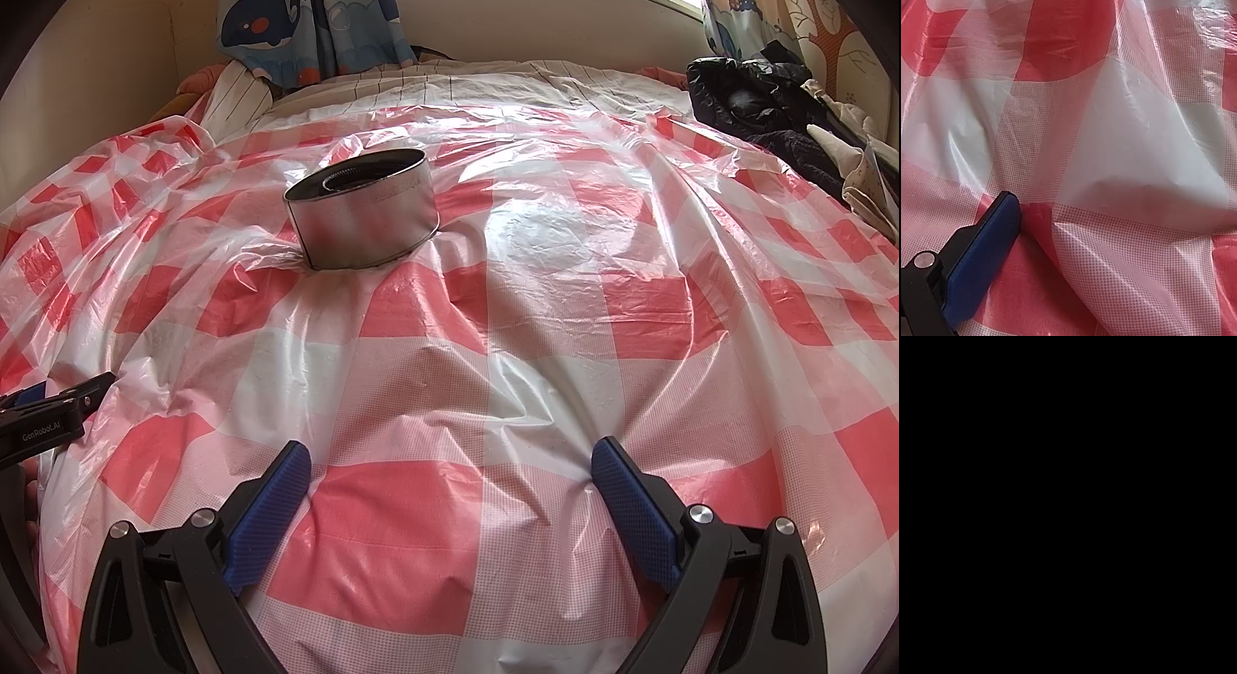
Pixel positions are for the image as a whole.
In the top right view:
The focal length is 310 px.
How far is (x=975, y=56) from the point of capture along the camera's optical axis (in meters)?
0.15

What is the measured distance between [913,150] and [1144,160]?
103 millimetres

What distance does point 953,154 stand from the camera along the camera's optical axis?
13.2 centimetres

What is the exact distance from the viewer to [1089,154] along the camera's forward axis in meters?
0.10

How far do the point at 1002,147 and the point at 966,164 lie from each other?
18 millimetres

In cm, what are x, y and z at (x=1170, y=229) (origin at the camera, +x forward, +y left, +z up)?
(9.6, -3.2, -2.1)

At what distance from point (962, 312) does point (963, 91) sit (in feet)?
0.34

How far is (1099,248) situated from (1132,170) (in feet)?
0.09

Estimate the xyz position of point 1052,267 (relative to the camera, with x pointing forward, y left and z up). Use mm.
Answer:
(103, 7, -34)

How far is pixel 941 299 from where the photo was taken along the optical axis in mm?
74

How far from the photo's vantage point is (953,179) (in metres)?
0.12

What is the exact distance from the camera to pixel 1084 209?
9.9cm

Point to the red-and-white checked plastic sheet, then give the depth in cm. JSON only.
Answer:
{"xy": [1127, 103], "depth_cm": 10.9}

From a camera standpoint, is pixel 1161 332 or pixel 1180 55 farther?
pixel 1180 55

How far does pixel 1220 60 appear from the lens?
108 millimetres

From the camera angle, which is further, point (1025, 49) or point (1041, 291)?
point (1025, 49)

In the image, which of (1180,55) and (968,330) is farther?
(1180,55)

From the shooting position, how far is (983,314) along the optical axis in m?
0.10
